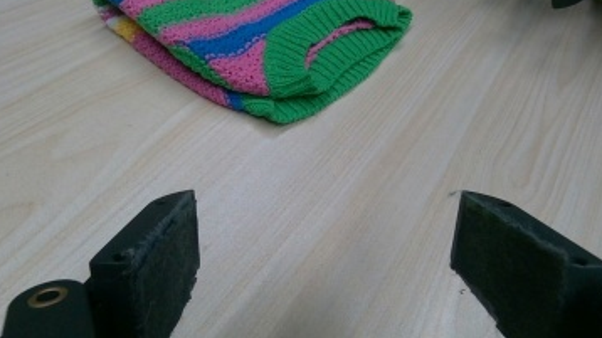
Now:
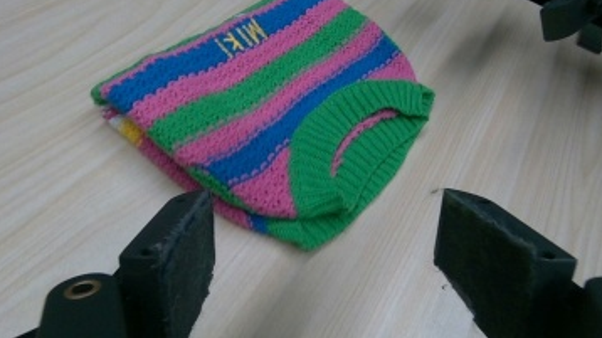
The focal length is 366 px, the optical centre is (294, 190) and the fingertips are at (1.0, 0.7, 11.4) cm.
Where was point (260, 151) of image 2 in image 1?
[239, 40]
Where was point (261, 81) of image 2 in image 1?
out of view
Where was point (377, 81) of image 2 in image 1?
out of view
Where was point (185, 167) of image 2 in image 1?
[168, 45]
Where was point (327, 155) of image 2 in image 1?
[301, 49]
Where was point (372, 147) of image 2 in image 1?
[346, 50]
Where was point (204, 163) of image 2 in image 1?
[185, 41]
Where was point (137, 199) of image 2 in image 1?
[128, 81]
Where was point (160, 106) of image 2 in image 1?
out of view
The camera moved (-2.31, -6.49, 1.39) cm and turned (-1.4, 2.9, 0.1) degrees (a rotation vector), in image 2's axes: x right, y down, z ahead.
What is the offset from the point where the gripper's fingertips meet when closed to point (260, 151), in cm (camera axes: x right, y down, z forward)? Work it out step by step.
Match in image 1: (239, 40)
Lens distortion: small
With the camera's turn undone = (239, 40) rotated by (1.4, -2.9, -0.1) degrees = (219, 28)
Parallax in y = 28 - 151 = -123 px
Pixels from centre = 28 - 190 = -162 px
Depth = (focal length × move down - pixels from centre × move ahead) / parallax = (366 × (-6.49) - (-162) × 1.39) / (-123) = (-2375.34 - (-225.18)) / (-123) = -2150.16 / (-123) = 17.5 cm
Right of the camera = (x - centre x) × depth / focal length = (260 - 294) × 17.5 / 366 = -1.6 cm
Down from the camera = (y - centre y) × depth / focal length = (151 - 190) × 17.5 / 366 = -1.9 cm
Offset = (right, down, depth) - fingertips = (-1.6, -1.9, 17.5) - (1.0, 0.7, 11.4) = (-2.6, -2.6, 6.1) cm
Between the fingers? no
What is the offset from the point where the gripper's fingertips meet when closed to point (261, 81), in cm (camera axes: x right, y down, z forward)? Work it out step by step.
Match in image 1: out of view, so can't triangulate
Depth ≈ 20.2 cm
Right of the camera = (x - centre x) × depth / focal length = (261 - 294) × 20.2 / 366 = -1.8 cm
Down from the camera = (y - centre y) × depth / focal length = (81 - 190) × 20.2 / 366 = -6.0 cm
Offset = (right, down, depth) - fingertips = (-1.8, -6.0, 20.2) - (1.0, 0.7, 11.4) = (-2.8, -6.7, 8.8) cm
Between the fingers? no
